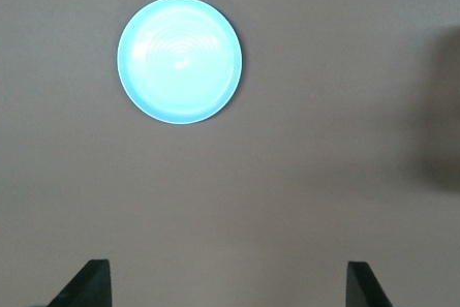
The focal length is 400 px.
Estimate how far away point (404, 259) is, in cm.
64.7
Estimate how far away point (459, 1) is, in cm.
58.4
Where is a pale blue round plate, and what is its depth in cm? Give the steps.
Pixel: (180, 48)
Edge pixels: (118, 60), (241, 60)
Apparent size = 241 - 118 = 123 px
Real size ≈ 18.4 cm
Depth = focal length · real size / apparent size = 400 · 18.4 / 123 = 59.8 cm
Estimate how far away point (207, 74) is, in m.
0.60
